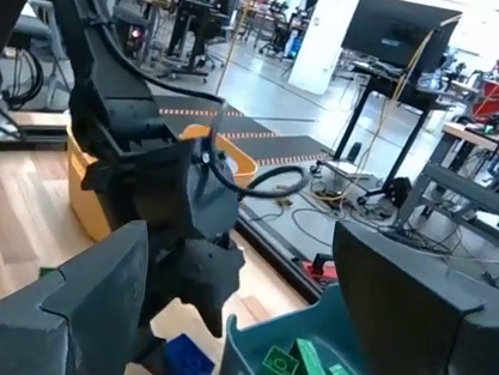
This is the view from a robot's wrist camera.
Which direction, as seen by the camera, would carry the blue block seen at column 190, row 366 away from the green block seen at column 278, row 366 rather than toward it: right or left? Left.
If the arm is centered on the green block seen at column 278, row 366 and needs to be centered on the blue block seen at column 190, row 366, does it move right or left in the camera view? Left.
